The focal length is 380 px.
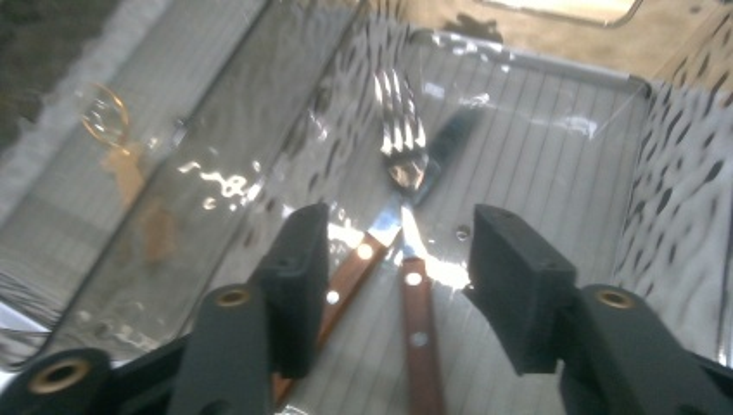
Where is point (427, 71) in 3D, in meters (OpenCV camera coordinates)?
(0.040, -0.088, 0.239)

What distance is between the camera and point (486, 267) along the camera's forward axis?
9.3 cm

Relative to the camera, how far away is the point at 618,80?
0.218 metres

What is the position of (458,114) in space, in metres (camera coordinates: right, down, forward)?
(0.057, -0.057, 0.226)

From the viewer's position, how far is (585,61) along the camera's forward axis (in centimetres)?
22.2

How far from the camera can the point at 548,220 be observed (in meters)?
0.197

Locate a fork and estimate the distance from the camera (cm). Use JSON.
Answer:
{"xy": [400, 144], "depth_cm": 22.2}

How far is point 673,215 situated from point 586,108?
92 millimetres

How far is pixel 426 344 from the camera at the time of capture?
17.0cm

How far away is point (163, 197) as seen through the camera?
0.153m

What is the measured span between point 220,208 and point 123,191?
0.277 feet

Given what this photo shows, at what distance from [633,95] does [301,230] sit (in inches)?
8.86

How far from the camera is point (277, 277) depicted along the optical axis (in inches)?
2.88

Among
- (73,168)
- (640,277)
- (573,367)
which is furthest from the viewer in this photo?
(73,168)

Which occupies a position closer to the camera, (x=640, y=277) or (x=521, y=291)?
(x=521, y=291)

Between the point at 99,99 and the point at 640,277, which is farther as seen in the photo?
the point at 99,99

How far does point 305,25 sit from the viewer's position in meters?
0.208

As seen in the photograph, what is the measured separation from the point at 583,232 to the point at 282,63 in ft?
0.595
